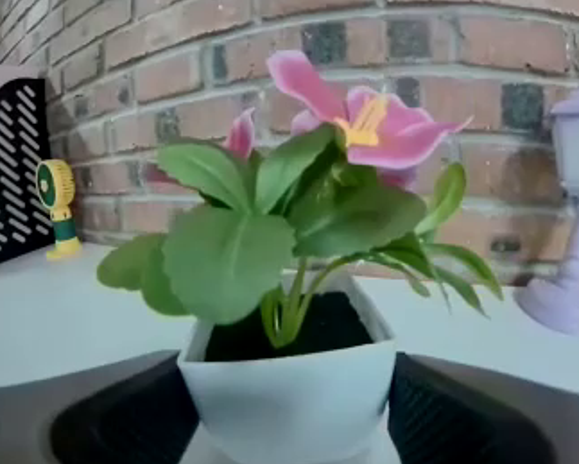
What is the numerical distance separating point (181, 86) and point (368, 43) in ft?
0.683

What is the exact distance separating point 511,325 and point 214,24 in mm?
404

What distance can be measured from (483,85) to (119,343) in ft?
1.239

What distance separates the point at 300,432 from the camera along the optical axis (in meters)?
0.075

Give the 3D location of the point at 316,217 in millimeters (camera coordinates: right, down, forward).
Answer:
(7, -4, 73)

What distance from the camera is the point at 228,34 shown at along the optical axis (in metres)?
0.242

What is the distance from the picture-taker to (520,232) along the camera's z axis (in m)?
0.214

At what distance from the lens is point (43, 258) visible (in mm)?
356

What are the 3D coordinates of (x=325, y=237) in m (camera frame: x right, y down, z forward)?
(0.009, 0.001, 0.071)

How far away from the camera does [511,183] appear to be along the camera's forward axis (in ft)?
0.673

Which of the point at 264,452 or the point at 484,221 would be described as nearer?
the point at 264,452

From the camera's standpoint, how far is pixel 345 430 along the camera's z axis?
0.250ft

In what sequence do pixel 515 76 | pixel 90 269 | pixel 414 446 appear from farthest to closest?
pixel 90 269 > pixel 515 76 > pixel 414 446

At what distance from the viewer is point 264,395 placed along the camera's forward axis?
69mm

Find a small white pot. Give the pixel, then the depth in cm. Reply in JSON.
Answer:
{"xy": [285, 427], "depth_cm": 7.4}

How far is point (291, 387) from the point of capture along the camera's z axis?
6.8 cm

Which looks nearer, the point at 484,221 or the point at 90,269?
the point at 484,221

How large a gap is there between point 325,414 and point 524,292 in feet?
0.758
